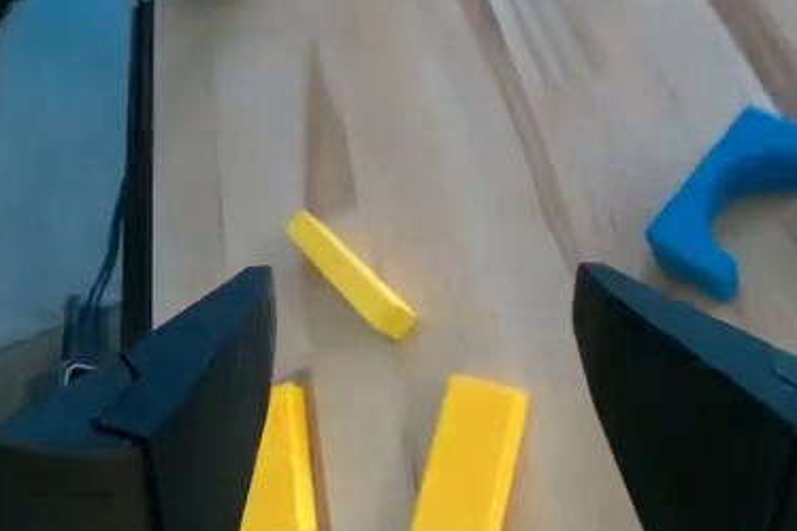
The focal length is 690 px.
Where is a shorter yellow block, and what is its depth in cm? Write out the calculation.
Position in the image: (478, 431)
Edges: (428, 463), (509, 482)
Size in the image = sqrt((509 - 428)**2 + (482 - 463)**2) = 83 px
Real size ~ 3.0 cm
Depth = focal length * real size / size in the image = 690 * 3.0 / 83 = 24.9 cm
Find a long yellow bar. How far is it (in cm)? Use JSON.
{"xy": [365, 291], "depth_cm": 29.3}
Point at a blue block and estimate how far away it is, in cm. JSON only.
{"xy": [768, 158], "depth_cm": 23.7}
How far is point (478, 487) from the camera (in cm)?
24.5
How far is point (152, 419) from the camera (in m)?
0.061
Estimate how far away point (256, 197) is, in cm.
37.8
